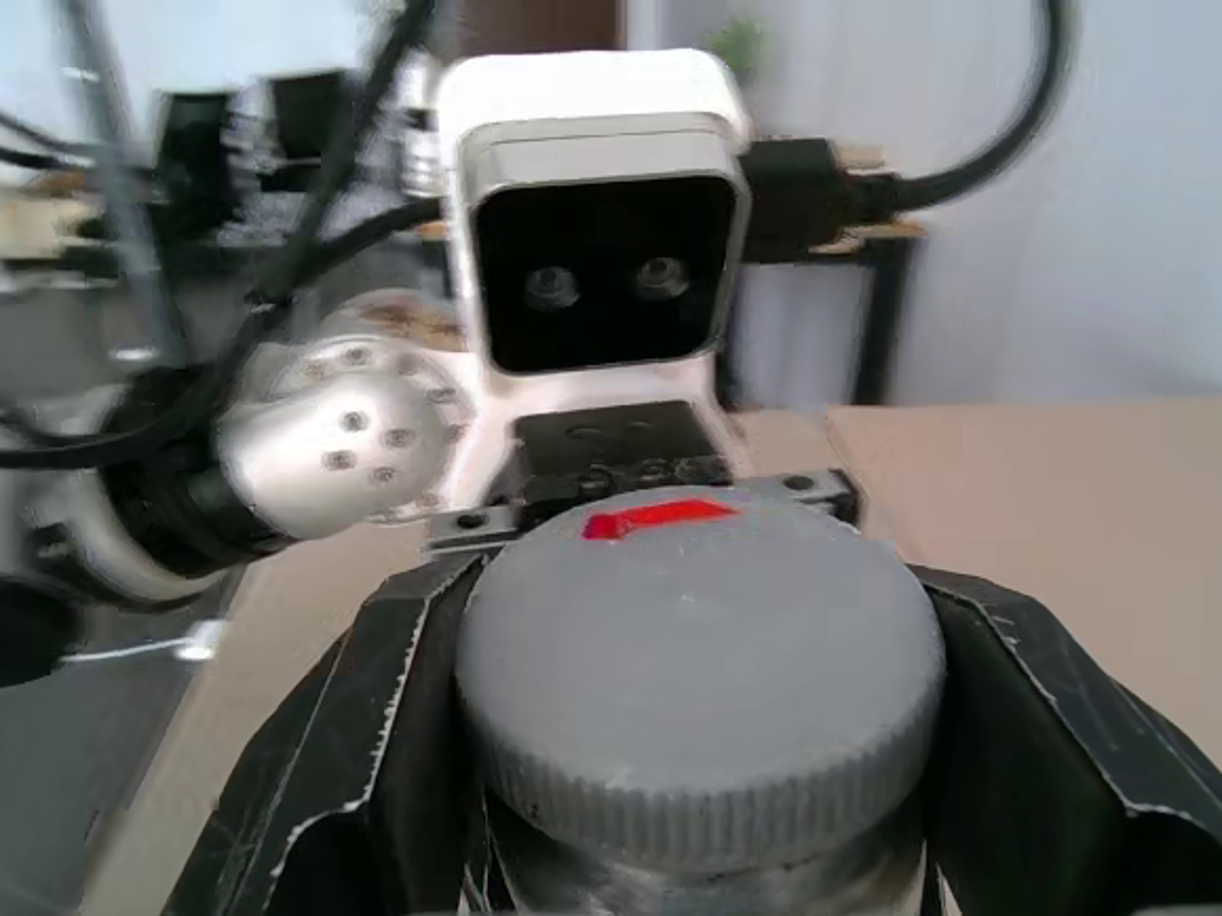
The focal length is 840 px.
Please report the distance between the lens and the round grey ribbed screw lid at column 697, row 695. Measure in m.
roughly 0.071 m
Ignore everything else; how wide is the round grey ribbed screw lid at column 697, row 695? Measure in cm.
roughly 4.3 cm
